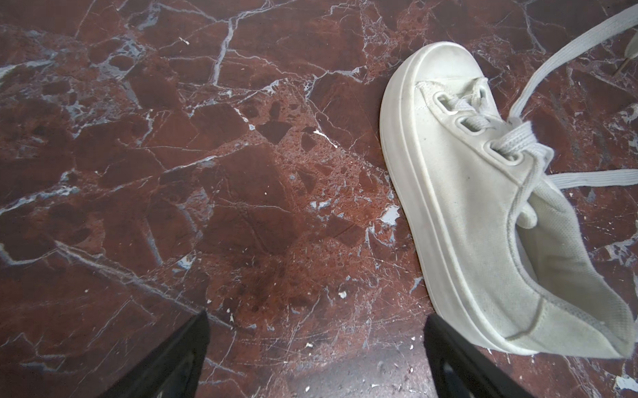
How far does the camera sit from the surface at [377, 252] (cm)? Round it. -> 20
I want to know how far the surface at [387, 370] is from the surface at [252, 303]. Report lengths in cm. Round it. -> 11
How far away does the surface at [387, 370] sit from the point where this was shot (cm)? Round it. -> 18
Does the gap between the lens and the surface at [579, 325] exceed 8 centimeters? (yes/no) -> Yes.
